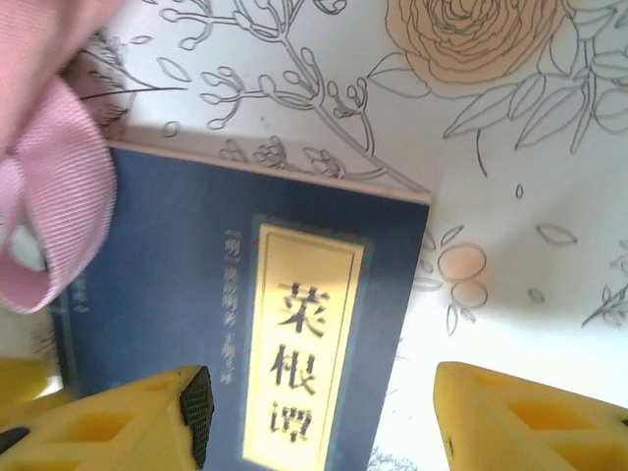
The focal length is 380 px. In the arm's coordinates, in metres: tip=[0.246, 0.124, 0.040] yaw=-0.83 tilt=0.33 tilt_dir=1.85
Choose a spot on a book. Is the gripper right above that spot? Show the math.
Book: pixel (269, 277)
Spot straight below the gripper: (343, 332)
Error right in the picture ~ -0.023 m
Error up in the picture ~ 0.016 m
Picture right, in the arm's axes = (cos(yaw), sin(yaw)) = (cos(-0.83), sin(-0.83)) = (0.675, -0.738)
Picture up, in the arm's axes = (-sin(yaw), cos(yaw)) = (0.738, 0.675)
Move = error right * picture right + error up * picture up = -0.023 * (0.675, -0.738) + 0.016 * (0.738, 0.675) = (-0.004, 0.028) m
New position = tip + move = (0.246, 0.124) + (-0.004, 0.028) = (0.242, 0.152) m
Distance to move = sqrt((-0.004)**2 + 0.028**2) = 0.028 m
Lined up (within 0.02 m)? 0.028 >= 0.02, so no
